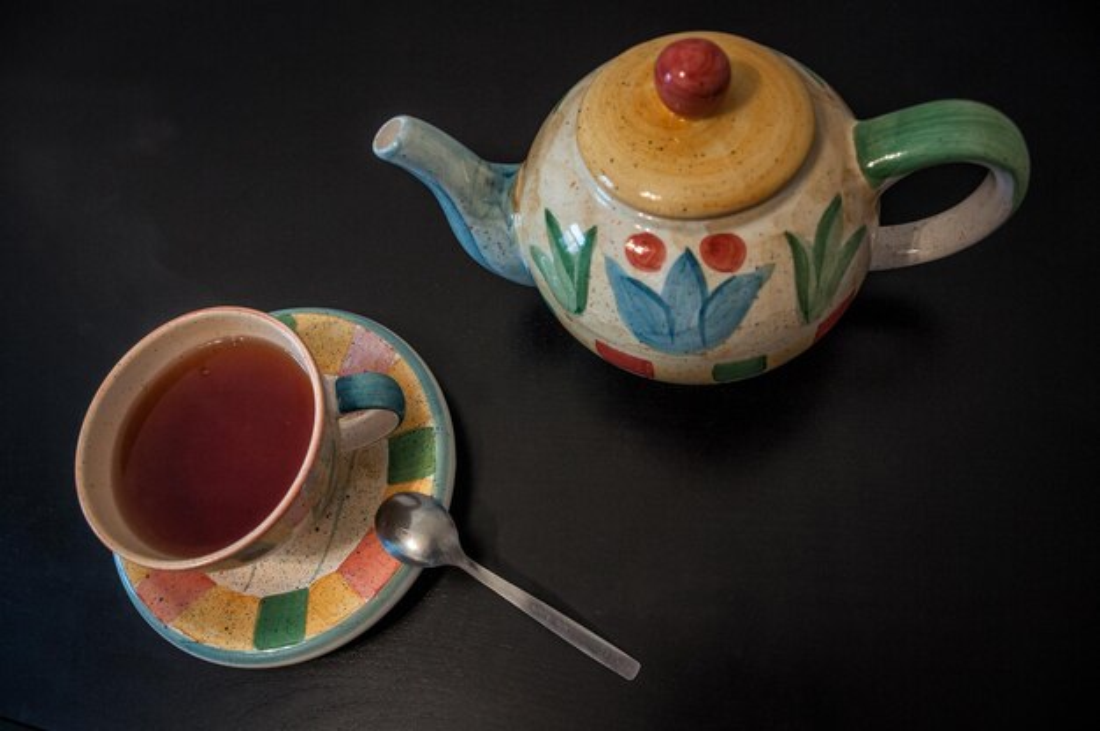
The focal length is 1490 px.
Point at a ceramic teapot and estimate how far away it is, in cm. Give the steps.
Pixel: (707, 201)
Opposite edges: (385, 159), (1023, 185)
Size in pixels = √((1023 − 385)² + (185 − 159)²) = 639 px
Actual size ≈ 24.2 cm
Distance from the camera = focal length × actual size / size in pixels = 1490 × 24.2 / 639 = 56.4 cm
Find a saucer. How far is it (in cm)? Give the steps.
Pixel: (329, 549)
Opposite edges: (224, 661), (424, 366)
Size in pixels = √((424 − 224)² + (661 − 366)²) = 356 px
Actual size ≈ 15.1 cm
Distance from the camera = focal length × actual size / size in pixels = 1490 × 15.1 / 356 = 63.2 cm
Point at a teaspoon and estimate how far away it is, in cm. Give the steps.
Pixel: (441, 545)
Opposite edges: (382, 506), (635, 675)
Size in pixels = √((635 − 382)² + (675 − 506)²) = 304 px
Actual size ≈ 12.7 cm
Distance from the camera = focal length × actual size / size in pixels = 1490 × 12.7 / 304 = 62.2 cm
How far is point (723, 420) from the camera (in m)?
0.67
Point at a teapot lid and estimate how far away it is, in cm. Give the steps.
Pixel: (694, 125)
Opposite edges: (577, 136), (812, 115)
Size in pixels = √((812 − 577)² + (136 − 115)²) = 236 px
Actual size ≈ 8.7 cm
Distance from the camera = focal length × actual size / size in pixels = 1490 × 8.7 / 236 = 54.9 cm
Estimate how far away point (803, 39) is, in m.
0.76
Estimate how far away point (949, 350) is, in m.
0.67
